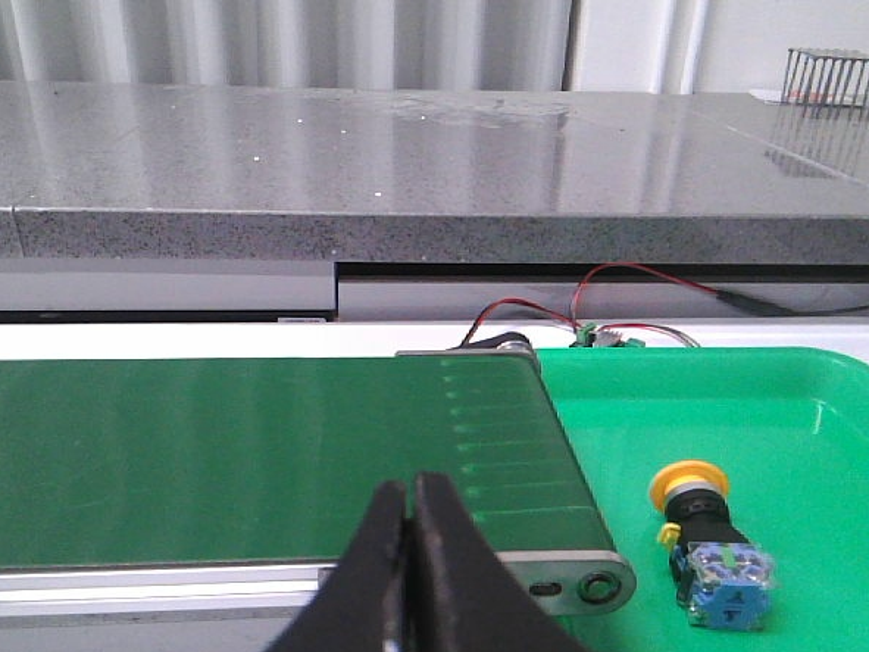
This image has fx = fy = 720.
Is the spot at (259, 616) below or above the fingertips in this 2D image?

below

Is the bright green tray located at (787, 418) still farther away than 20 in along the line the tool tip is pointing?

no

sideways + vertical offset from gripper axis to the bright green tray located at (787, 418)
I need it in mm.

228 mm to the right, 128 mm down

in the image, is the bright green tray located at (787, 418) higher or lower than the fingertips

higher

